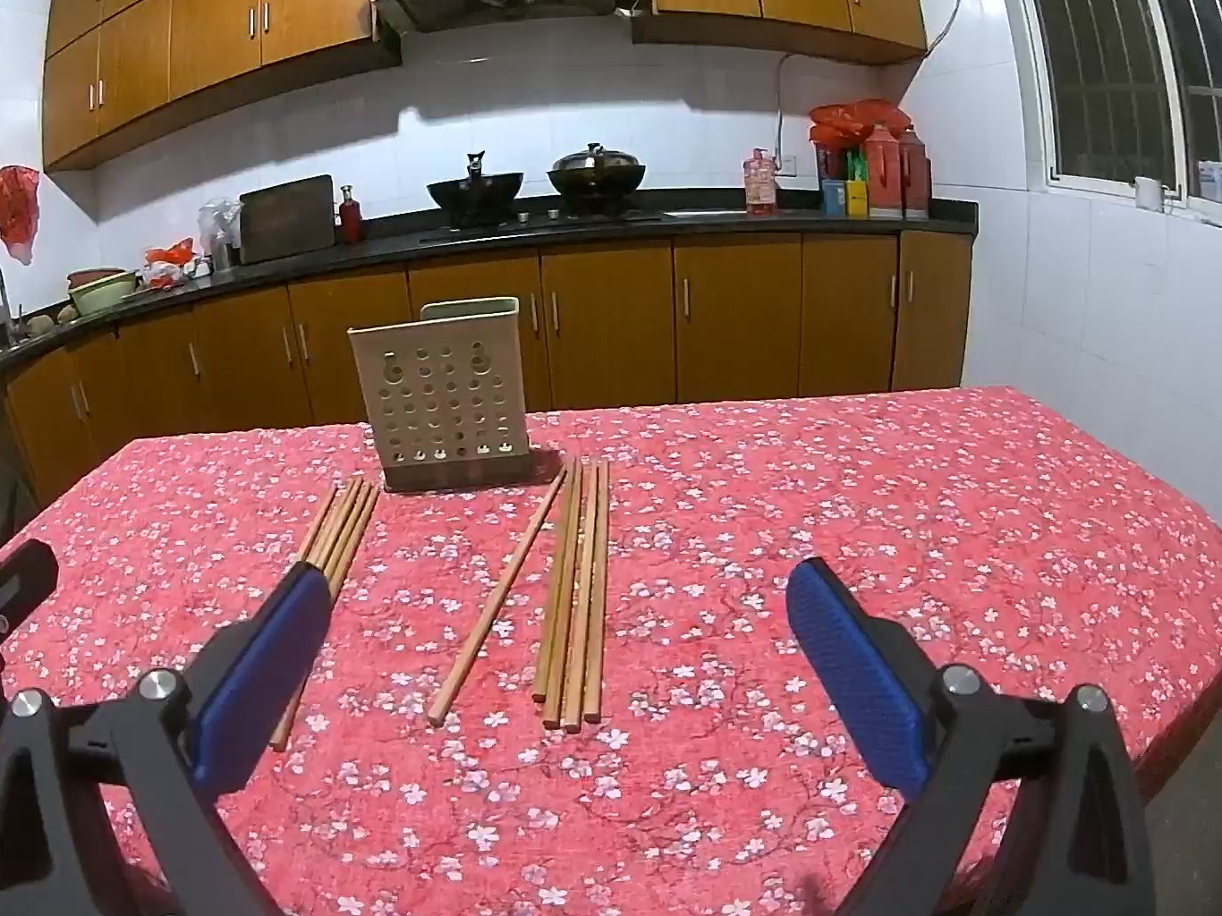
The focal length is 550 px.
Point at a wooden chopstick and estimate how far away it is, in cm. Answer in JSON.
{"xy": [471, 648], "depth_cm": 27.9}
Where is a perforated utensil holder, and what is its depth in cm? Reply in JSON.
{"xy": [441, 382], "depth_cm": 42.4}
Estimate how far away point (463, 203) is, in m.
1.633
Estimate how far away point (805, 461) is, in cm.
45.5
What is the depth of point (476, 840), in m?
0.173
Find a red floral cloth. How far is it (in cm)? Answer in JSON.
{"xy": [700, 830], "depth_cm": 17.1}
